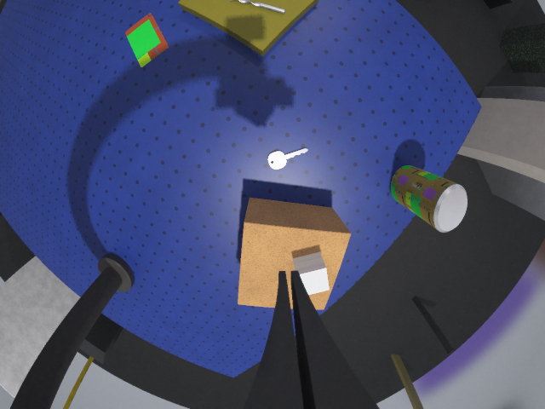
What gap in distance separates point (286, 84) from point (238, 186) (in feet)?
0.531

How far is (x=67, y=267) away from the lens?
378 millimetres

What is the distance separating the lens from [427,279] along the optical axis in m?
1.556

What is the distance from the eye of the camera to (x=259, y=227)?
24.7 cm

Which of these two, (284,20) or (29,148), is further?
(29,148)

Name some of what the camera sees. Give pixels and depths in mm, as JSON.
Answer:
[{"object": "can", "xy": [430, 197], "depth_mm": 225}, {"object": "block", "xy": [312, 273], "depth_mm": 232}, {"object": "box", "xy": [285, 242], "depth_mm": 255}, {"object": "card", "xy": [146, 39], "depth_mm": 233}, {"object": "key", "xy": [282, 158], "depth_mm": 305}]

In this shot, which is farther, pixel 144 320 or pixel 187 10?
pixel 144 320

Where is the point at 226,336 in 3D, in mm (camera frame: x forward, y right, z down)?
(443, -106, 306)

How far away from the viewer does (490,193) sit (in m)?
1.286

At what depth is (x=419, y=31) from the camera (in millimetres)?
231

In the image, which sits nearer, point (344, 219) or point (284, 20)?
point (284, 20)

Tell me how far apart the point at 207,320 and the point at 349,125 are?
467 mm

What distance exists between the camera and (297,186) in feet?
1.062

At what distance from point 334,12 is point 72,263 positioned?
742 millimetres

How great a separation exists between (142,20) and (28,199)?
0.510m

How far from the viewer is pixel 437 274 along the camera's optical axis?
1546 mm

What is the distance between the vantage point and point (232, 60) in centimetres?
25.7

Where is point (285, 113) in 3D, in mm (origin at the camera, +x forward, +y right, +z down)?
(287, 18, -125)
